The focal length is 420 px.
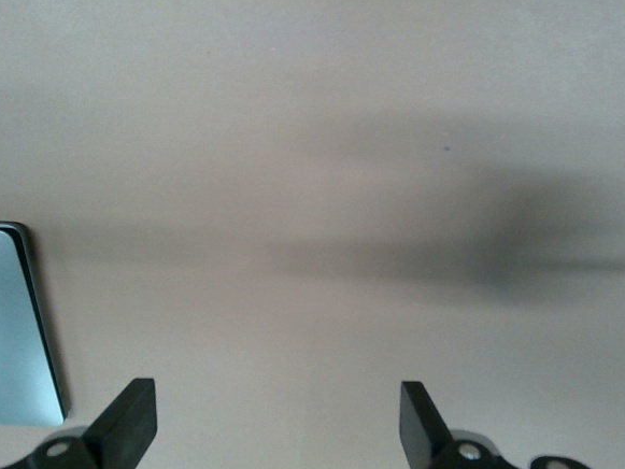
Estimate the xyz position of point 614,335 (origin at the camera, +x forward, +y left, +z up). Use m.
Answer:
(0.382, -0.279, -0.093)

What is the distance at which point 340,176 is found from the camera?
1.044ft

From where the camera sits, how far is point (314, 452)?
432 mm

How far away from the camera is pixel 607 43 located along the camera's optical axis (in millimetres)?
286

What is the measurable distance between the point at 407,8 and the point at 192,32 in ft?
0.472

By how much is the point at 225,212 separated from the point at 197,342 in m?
0.129

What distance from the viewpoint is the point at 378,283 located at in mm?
355

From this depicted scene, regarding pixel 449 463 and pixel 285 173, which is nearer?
pixel 449 463

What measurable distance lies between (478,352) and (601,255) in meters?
0.134

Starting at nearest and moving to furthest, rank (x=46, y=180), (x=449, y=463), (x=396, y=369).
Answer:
1. (x=449, y=463)
2. (x=46, y=180)
3. (x=396, y=369)

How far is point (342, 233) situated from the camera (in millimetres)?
337

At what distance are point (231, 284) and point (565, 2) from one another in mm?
316

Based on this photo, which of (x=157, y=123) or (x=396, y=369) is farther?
(x=396, y=369)

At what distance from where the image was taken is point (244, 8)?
273mm

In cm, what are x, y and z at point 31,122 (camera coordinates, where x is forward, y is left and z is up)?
(29.7, 20.3, 8.1)

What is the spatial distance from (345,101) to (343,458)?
360 mm

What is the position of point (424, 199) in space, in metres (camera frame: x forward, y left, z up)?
(0.327, -0.087, 0.027)

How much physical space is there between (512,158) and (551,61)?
0.228 feet

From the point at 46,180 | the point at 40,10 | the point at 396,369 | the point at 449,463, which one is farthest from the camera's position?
the point at 396,369

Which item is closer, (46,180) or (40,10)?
(40,10)

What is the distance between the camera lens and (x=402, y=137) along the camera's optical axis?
0.308 meters

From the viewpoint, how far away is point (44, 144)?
0.303 metres

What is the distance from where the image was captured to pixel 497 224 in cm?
33.6
